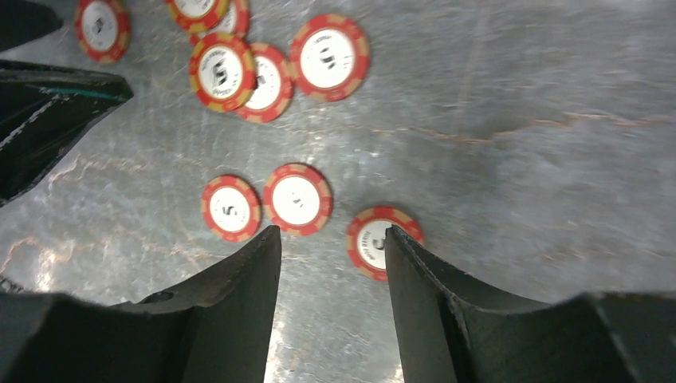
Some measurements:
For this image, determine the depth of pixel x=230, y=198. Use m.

That's 0.198 m.

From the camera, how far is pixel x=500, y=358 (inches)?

It's about 2.1 in away.

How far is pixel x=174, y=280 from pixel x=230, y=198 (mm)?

Estimated: 80 mm.

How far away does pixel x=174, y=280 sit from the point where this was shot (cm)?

It's roughly 23.0 cm from the lens.

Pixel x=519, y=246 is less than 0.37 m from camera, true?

Yep.

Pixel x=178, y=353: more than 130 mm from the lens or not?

Nope.

